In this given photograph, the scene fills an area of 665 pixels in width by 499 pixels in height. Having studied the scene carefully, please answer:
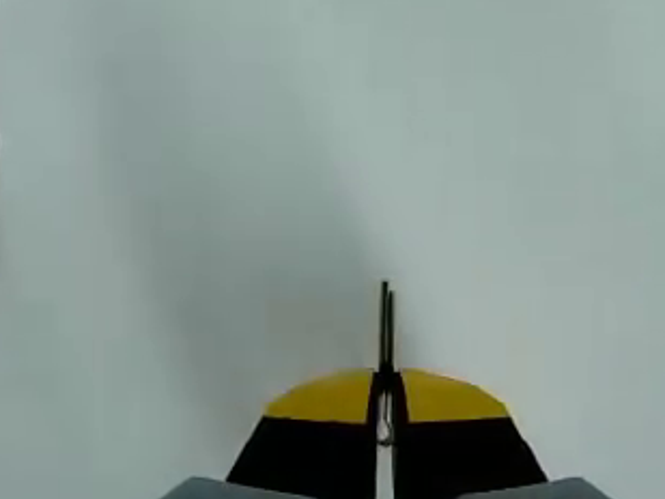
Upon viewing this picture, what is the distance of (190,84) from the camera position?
0.522 ft

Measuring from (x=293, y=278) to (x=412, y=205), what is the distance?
1.88 inches

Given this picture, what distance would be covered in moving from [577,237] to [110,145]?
0.18 m

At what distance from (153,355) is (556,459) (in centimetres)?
15.3

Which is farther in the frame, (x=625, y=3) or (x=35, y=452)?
(x=625, y=3)

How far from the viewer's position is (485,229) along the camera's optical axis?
0.512 feet

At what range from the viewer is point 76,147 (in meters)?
0.16

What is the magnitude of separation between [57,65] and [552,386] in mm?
237

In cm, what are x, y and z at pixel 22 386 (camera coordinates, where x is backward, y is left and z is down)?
(-14.7, 12.4, 6.0)

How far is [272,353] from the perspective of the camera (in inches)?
5.96

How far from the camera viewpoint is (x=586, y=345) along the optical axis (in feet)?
0.50

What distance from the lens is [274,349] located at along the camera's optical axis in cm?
15.1

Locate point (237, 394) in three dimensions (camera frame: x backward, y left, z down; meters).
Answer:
(-0.150, 0.032, 0.051)

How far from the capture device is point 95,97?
0.16m

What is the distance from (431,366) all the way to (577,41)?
15.0 cm

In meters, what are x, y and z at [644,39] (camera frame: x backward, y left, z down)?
(-0.165, -0.151, -0.096)

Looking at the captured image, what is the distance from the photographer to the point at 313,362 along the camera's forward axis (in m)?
0.15

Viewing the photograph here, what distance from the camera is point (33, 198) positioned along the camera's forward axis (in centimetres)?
15.4

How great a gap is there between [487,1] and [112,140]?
0.538ft
